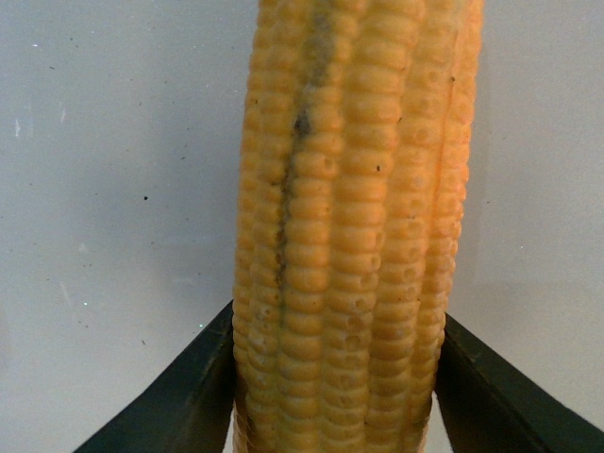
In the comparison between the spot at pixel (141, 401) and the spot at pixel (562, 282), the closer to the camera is the spot at pixel (141, 401).
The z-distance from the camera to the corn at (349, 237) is 66 millimeters.
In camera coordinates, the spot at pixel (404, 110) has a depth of 64 millimeters.
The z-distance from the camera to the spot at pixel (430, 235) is 70 millimeters.
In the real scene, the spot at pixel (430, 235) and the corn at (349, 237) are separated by 16 millimeters, point to point.
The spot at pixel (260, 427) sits 77 millimeters from the camera.
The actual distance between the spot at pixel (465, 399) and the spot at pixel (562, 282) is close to 61 millimeters.
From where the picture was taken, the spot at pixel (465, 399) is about 76 millimeters away.
